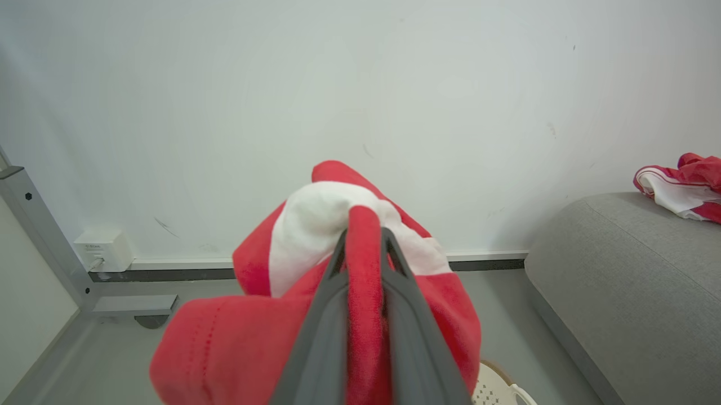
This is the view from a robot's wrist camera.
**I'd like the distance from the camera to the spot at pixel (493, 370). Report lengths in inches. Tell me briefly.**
The spot at pixel (493, 370) appears at a camera distance of 17.3in.

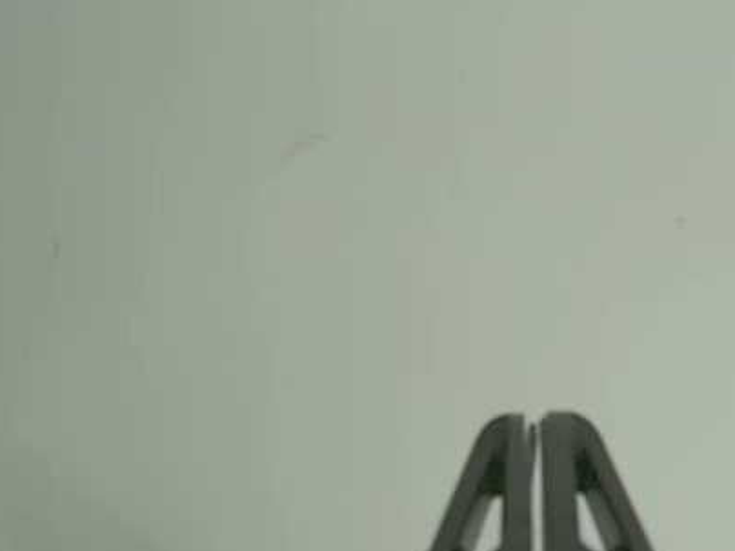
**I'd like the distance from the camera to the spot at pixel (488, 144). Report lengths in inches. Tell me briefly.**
The spot at pixel (488, 144) appears at a camera distance of 19.3in.

